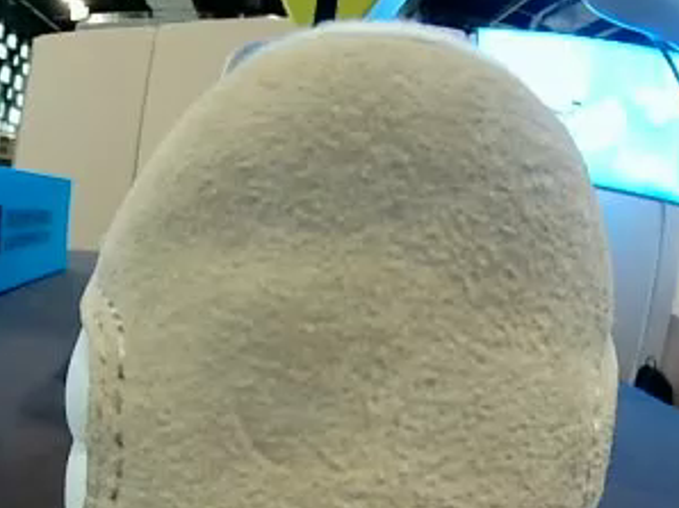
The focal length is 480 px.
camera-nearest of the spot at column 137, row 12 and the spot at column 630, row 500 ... spot at column 630, row 500
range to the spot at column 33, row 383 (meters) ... 0.23
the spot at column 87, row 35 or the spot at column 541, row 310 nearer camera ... spot at column 541, row 310
